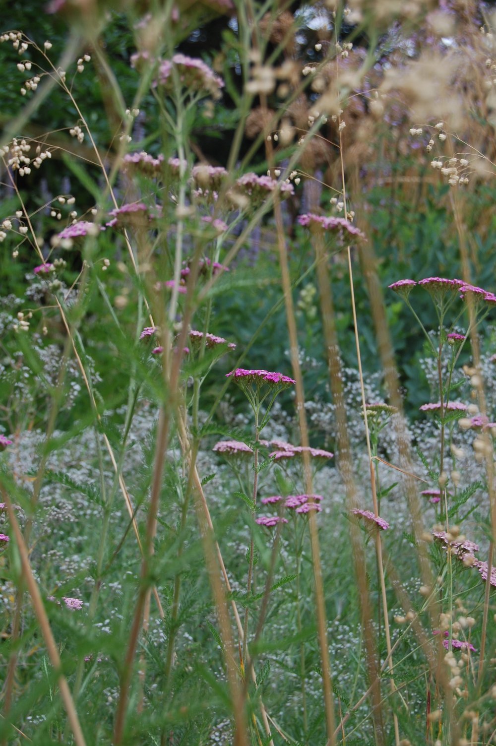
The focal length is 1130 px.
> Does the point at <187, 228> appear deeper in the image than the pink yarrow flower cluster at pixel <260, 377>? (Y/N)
N.
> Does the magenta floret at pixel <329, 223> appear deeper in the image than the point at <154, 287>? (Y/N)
Y.
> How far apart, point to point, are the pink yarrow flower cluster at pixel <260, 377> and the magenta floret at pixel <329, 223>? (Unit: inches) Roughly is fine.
6 inches.
